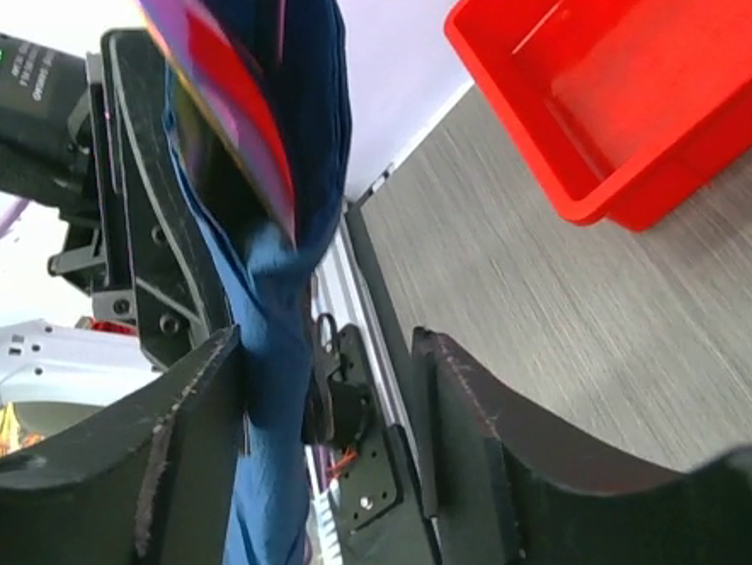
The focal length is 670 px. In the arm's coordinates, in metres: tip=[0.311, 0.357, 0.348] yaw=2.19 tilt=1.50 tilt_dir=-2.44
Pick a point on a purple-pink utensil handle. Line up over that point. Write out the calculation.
Purple-pink utensil handle: at (206, 45)
Spot straight below the gripper: (330, 343)
Error right in the picture ≈ 0.042 m (as if seen from straight overhead; perspective puts the point's pixel left of the landing spot)
Error up in the picture ≈ 0.013 m
Picture right, in the arm's axes = (cos(yaw), sin(yaw)) = (cos(2.19), sin(2.19)) = (-0.580, 0.814)
Picture up, in the arm's axes = (-sin(yaw), cos(yaw)) = (-0.814, -0.580)
Move = error right × picture right + error up × picture up = 0.042 × (-0.580, 0.814) + 0.013 × (-0.814, -0.580) = (-0.035, 0.027) m
New position = tip + move = (0.311, 0.357) + (-0.035, 0.027) = (0.276, 0.384) m
Length of the move = √((-0.035)² + 0.027²) = 0.044 m
Lined up already (within 0.02 m)? 0.044 ≥ 0.02, so no
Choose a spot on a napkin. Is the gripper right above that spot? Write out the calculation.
Napkin: at (281, 196)
Spot straight below the gripper: (330, 343)
Error right in the picture ≈ 0.032 m (as if seen from straight overhead; perspective puts the point's pixel left of the landing spot)
Error up in the picture ≈ 0.002 m
Picture right, in the arm's axes = (cos(yaw), sin(yaw)) = (cos(2.19), sin(2.19)) = (-0.580, 0.814)
Picture up, in the arm's axes = (-sin(yaw), cos(yaw)) = (-0.814, -0.580)
Move = error right × picture right + error up × picture up = 0.032 × (-0.580, 0.814) + 0.002 × (-0.814, -0.580) = (-0.020, 0.025) m
New position = tip + move = (0.311, 0.357) + (-0.020, 0.025) = (0.291, 0.382) m
Length of the move = √((-0.020)² + 0.025²) = 0.032 m
Lined up (within 0.02 m)? 0.032 ≥ 0.02, so no
